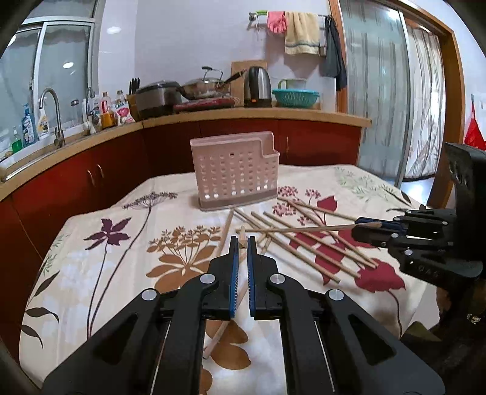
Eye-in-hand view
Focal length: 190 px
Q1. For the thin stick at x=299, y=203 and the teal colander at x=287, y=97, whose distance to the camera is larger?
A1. the teal colander

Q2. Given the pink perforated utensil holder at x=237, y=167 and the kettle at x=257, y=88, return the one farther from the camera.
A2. the kettle

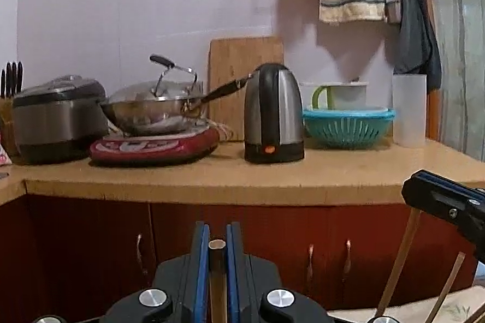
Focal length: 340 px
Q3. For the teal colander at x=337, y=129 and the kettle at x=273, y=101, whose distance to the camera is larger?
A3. the teal colander

